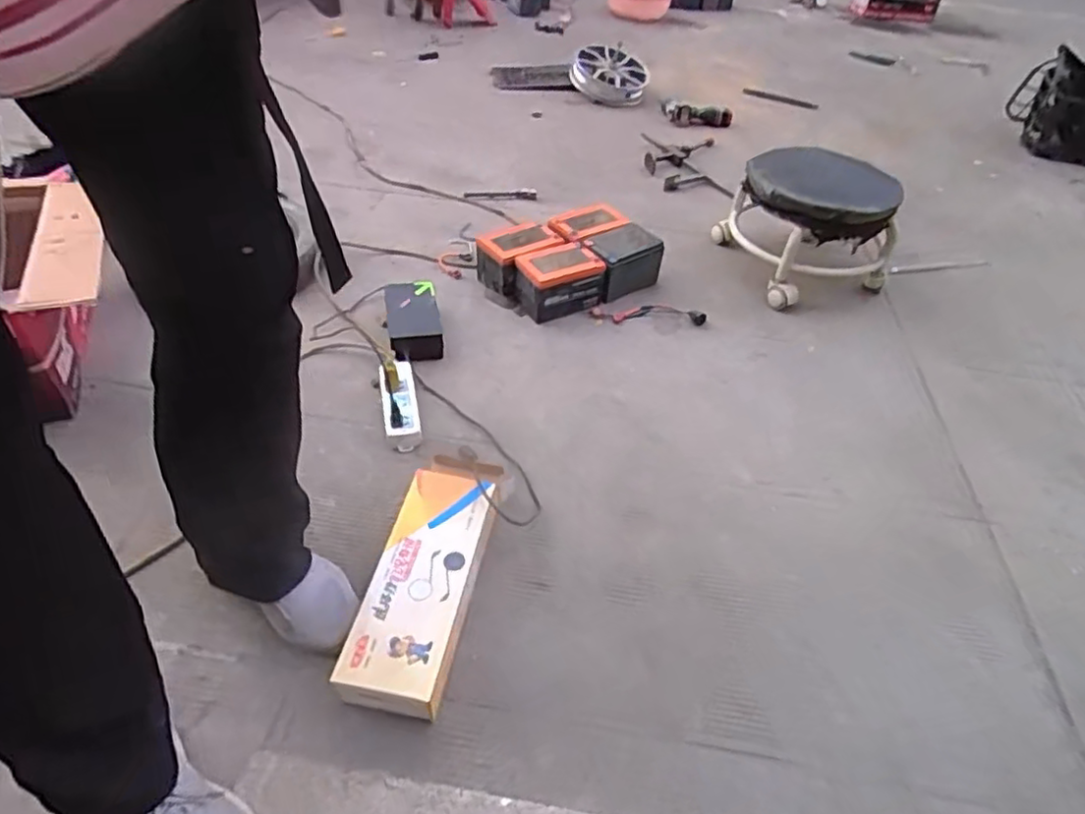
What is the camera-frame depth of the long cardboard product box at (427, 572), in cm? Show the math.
Opposite edges: (453, 459), (379, 710)
Real size across the line of sight ≈ 32.9 cm
Apparent size = sqrt((453 - 379)^2 + (710 - 459)^2) = 262 px
Focal length ≈ 660 px
Depth = focal length * real size / apparent size = 660 * 32.9 / 262 = 82.9 cm
